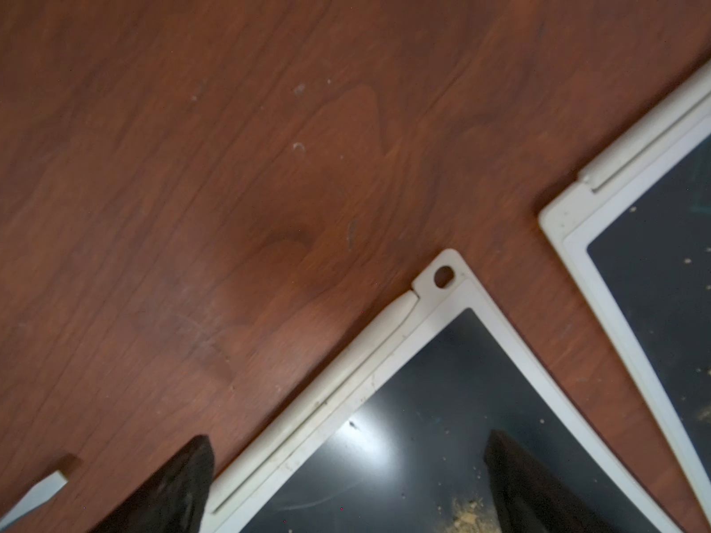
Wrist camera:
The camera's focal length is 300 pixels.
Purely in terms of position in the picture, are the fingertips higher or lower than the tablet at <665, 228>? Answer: In the picture, the fingertips appear lower than the tablet at <665, 228>.
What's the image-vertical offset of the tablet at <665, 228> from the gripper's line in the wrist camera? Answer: 4.9 cm up in the tool frame.
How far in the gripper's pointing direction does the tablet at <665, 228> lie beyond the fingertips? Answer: I'd say 5.4 cm.
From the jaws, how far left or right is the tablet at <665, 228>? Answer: From here, 12.7 cm to the right.
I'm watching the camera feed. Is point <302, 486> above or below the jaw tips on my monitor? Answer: Point <302, 486> appears below the jaw tips in the frame.
